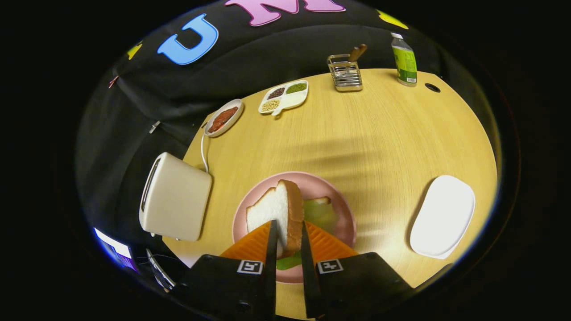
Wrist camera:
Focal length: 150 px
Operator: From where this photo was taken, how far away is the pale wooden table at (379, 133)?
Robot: Around 9.0 in.
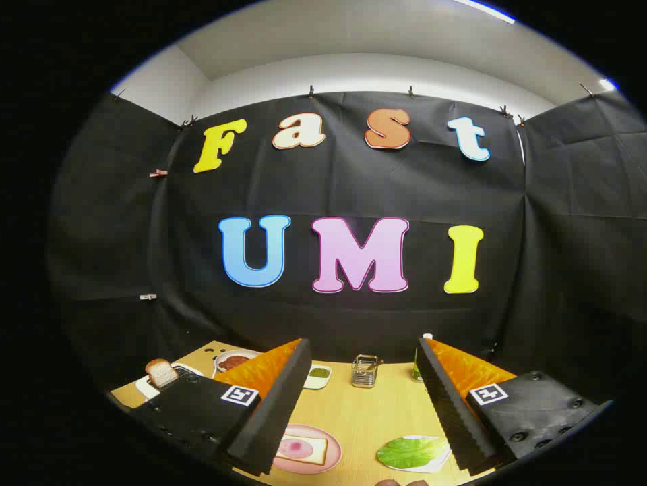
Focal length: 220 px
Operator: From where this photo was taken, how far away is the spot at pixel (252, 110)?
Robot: Around 38.0 in.
